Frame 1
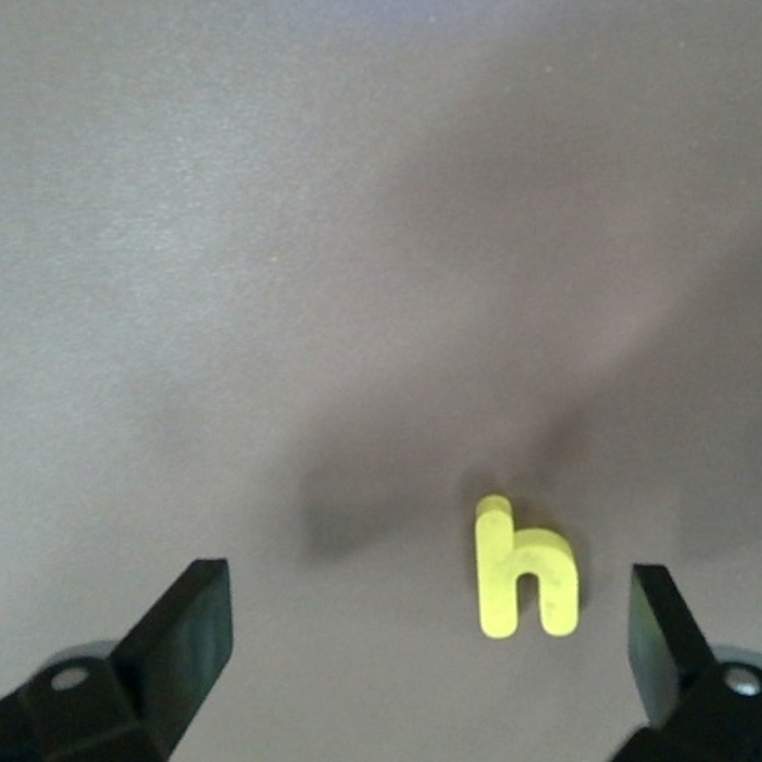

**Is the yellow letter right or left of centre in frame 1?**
Right

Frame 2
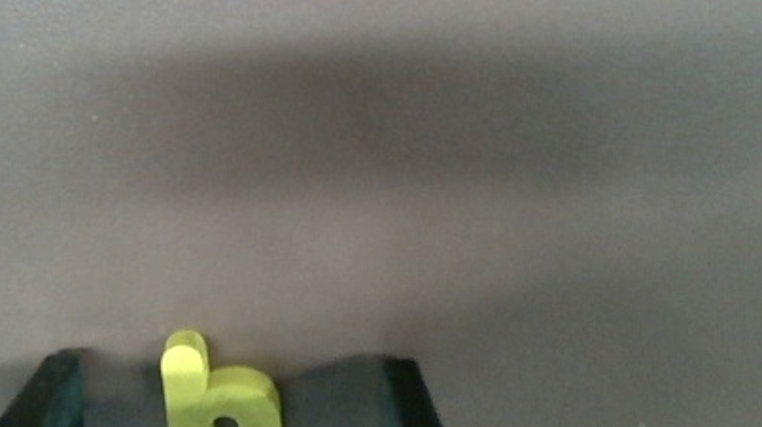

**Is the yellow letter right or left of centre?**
Left

